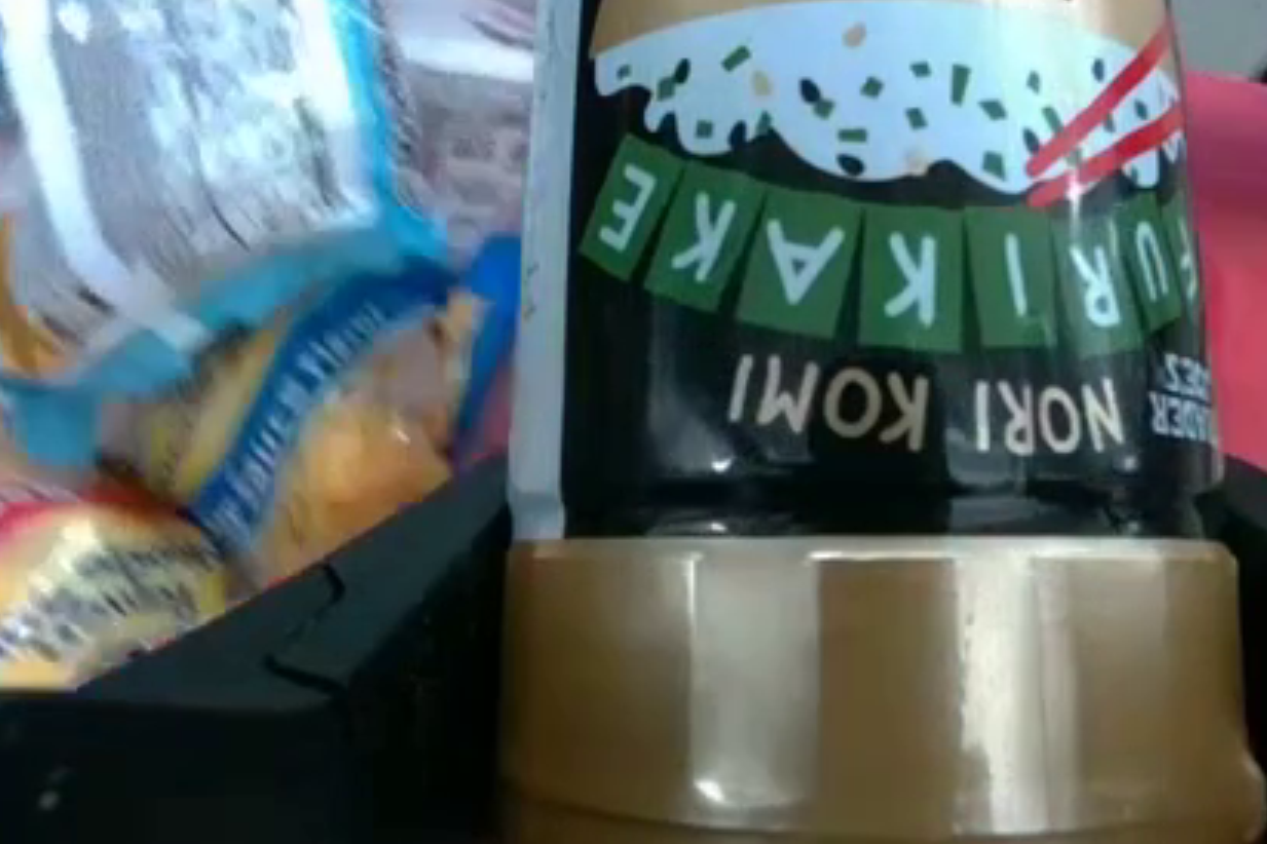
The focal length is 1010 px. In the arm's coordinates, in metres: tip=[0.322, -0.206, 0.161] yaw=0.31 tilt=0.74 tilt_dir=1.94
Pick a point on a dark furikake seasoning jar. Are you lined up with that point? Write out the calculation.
Dark furikake seasoning jar: at (880, 164)
Spot straight below the gripper: (860, 491)
Gap right in the picture ≈ 0.000 m
Gap up in the picture ≈ 0.015 m
Picture right, in the arm's axes = (cos(yaw), sin(yaw)) = (cos(0.31), sin(0.31)) = (0.952, 0.305)
Picture up, in the arm's axes = (-sin(yaw), cos(yaw)) = (-0.305, 0.952)
Move = gap right * picture right + gap up * picture up = 0.000 * (0.952, 0.305) + 0.015 * (-0.305, 0.952) = (-0.005, 0.014) m
Goal = tip + move = (0.322, -0.206) + (-0.005, 0.014) = (0.317, -0.192) m
Length of the move = sqrt((-0.005)^2 + 0.014^2) = 0.015 m
Lined up (within 0.02 m)? 0.015 < 0.02, so yes
